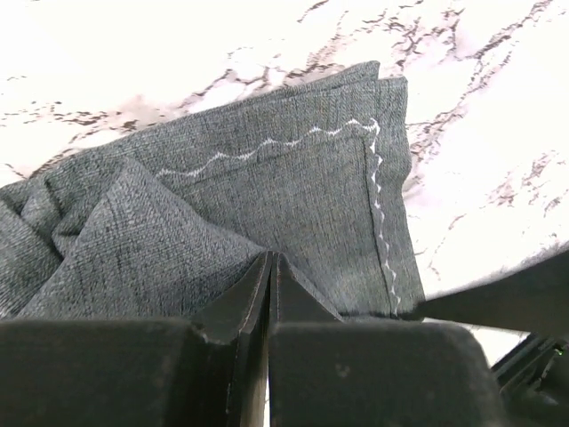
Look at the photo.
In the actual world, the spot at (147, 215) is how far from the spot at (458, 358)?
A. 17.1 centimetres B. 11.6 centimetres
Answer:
B
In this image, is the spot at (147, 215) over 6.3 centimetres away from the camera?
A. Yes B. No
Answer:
A
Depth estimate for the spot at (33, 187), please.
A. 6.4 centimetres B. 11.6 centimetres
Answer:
B
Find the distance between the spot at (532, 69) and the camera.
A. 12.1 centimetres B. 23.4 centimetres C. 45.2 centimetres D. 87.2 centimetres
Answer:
B
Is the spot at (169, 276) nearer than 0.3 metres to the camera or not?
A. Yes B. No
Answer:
A
